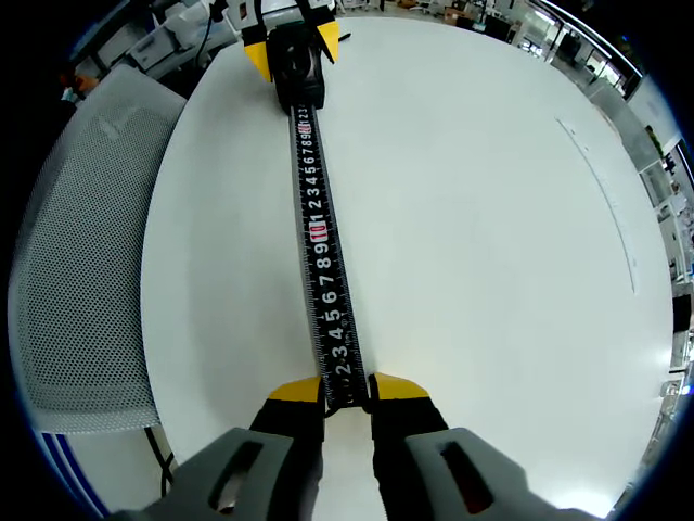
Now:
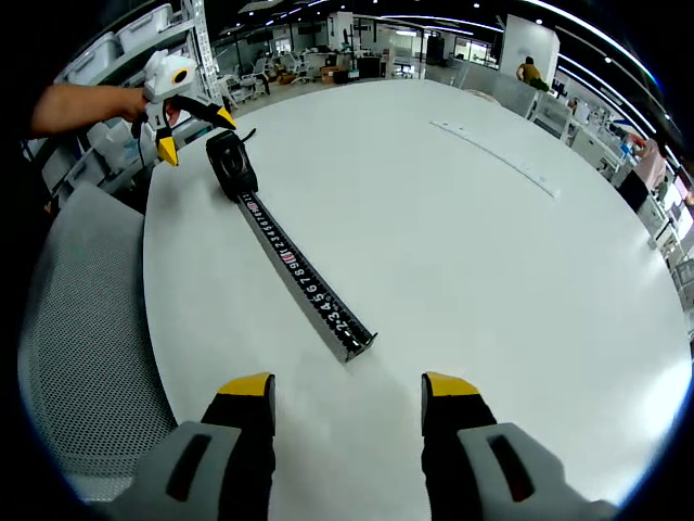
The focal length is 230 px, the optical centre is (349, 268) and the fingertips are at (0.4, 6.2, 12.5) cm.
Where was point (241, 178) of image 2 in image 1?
[304, 86]
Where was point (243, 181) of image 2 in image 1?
[305, 91]
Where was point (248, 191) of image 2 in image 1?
[308, 105]
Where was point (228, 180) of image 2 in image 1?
[284, 83]
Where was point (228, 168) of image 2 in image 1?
[287, 70]
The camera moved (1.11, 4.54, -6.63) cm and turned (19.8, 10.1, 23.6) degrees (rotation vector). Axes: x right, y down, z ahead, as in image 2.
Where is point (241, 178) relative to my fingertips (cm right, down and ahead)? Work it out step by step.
Match in image 1: (304, 86)
Lens distortion: too large to triangulate
Depth ~ 25.0 cm
Right of the camera ~ -13.6 cm
Down from the camera ~ -11.4 cm
Offset = (right, down, depth) - fingertips = (-13.6, -11.4, 25.0) - (0.4, 6.2, 12.5) = (-14.0, -17.6, 12.5) cm
Between the fingers? no
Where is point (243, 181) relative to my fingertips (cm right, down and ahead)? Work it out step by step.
Match in image 1: (305, 91)
Lens distortion: too large to triangulate
Depth ~ 25.3 cm
Right of the camera ~ -13.4 cm
Down from the camera ~ -11.0 cm
Offset = (right, down, depth) - fingertips = (-13.4, -11.0, 25.3) - (0.4, 6.2, 12.5) = (-13.8, -17.2, 12.8) cm
Between the fingers? no
